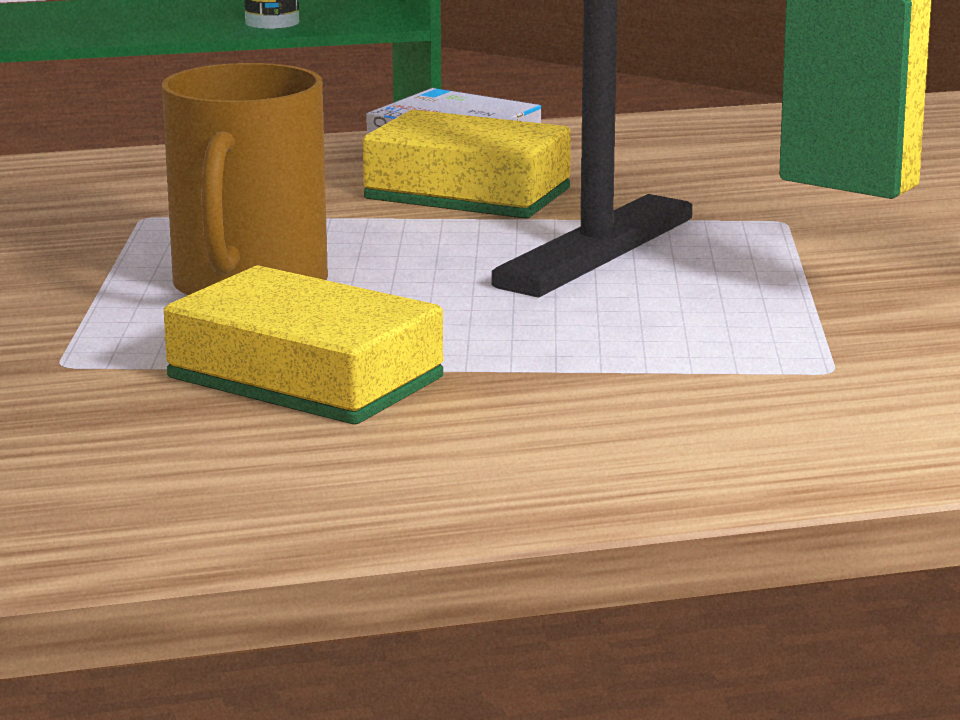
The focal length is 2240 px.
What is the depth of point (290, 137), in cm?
112.3
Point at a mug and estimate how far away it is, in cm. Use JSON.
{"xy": [244, 172], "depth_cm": 111.9}
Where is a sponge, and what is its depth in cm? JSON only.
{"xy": [305, 343], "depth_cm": 99.4}
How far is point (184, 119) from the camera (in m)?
1.119
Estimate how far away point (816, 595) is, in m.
2.552
